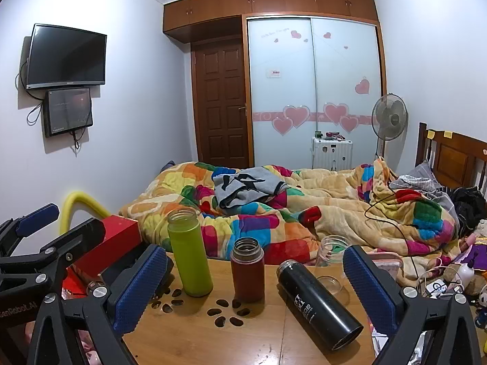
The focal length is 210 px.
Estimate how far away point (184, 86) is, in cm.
270.7
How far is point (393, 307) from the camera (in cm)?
6.1
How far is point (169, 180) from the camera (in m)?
1.163
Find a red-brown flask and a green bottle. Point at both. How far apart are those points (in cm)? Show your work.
Red-brown flask: pixel (247, 253), depth ≈ 34.0 cm
Green bottle: pixel (183, 224), depth ≈ 34.1 cm
Difference in the image plane ≈ 11.9 cm
Depth difference = 34.1 - 34.0 = 0.1 cm
Straight-line distance = √(difference in the image plane² + depth difference²) = √(11.9² + 0.1²) = 11.9 cm
